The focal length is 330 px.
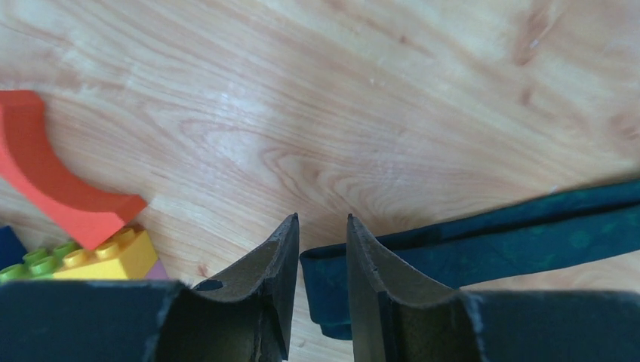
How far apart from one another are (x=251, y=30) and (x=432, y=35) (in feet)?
0.29

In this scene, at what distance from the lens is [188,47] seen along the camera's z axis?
0.15 metres

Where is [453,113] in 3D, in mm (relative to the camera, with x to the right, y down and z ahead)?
(70, -38, 176)

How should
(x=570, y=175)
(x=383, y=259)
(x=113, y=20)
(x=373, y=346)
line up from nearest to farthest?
(x=373, y=346) < (x=383, y=259) < (x=113, y=20) < (x=570, y=175)

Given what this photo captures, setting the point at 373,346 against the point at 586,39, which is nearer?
the point at 373,346

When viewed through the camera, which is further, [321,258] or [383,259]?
[321,258]

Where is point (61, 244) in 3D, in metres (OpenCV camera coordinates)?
(-0.141, 0.033, 0.171)

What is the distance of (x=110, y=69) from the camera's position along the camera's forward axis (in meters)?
0.15

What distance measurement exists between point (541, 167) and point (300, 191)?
14.2 centimetres

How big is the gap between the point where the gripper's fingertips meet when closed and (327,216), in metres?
0.04

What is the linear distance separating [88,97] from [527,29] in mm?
223

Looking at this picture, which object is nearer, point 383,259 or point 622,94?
point 383,259

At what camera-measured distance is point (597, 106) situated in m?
0.18

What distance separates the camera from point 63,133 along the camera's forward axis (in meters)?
0.16

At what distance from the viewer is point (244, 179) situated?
177 millimetres

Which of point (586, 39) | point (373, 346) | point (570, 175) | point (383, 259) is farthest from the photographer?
point (570, 175)

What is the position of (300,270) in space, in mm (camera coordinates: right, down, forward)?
(-15, 53, 197)

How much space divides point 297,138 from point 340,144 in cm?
2.3

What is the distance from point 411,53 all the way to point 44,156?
187 millimetres

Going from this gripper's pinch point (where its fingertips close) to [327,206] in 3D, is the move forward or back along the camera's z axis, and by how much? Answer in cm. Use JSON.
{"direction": "forward", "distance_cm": 3.7}

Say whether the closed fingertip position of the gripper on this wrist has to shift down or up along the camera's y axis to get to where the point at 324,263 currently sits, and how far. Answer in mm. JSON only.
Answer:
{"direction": "down", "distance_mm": 25}

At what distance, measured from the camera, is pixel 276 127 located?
0.17 meters

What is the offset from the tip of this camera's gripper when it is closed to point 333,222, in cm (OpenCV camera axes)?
(0.6, 0.5, 4.1)

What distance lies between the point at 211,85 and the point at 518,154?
0.17m

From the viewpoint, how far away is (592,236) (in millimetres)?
189

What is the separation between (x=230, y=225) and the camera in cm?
18.5

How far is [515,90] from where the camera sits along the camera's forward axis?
17.5 centimetres
